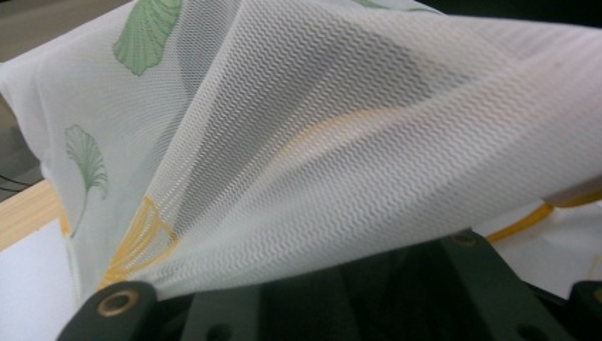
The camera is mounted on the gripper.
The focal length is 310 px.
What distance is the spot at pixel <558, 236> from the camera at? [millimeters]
291mm
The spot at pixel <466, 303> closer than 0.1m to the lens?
yes
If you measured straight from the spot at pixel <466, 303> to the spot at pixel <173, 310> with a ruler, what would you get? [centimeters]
6.1cm
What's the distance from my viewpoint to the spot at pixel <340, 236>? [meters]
0.064m
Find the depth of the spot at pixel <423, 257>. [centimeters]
8.0cm
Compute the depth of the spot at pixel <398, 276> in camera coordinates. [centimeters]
8.2cm
